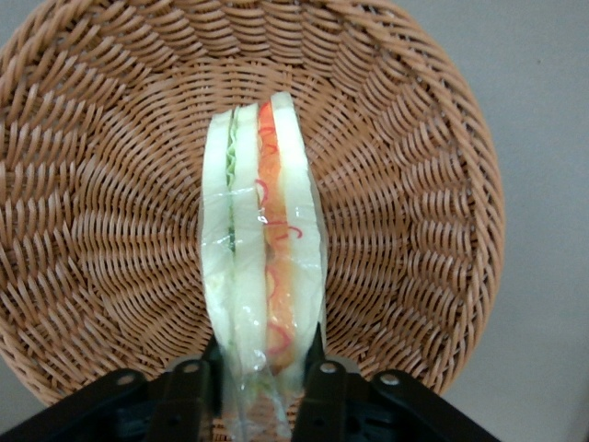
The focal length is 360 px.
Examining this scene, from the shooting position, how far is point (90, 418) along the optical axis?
94mm

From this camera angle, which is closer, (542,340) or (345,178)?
(345,178)

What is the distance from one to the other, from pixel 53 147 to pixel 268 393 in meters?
0.186

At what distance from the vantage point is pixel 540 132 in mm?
228

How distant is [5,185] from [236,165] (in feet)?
0.451

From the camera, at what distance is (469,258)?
0.189 metres

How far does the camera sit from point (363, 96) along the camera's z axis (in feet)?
0.677

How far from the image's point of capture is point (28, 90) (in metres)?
0.182

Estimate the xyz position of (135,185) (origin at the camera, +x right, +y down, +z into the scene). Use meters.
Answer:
(-0.101, -0.025, 0.223)

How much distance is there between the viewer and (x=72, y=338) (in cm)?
22.9

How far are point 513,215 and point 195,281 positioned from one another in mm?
218

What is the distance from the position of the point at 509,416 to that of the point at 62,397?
31.2 cm

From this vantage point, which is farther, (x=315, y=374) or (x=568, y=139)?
(x=568, y=139)

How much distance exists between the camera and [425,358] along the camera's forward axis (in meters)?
0.206

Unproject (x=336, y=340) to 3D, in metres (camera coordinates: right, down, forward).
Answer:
(0.027, 0.078, 0.242)

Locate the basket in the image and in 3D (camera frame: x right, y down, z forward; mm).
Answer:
(102,213), at (-126, -8, 229)

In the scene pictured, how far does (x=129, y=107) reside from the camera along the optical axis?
21.4 cm
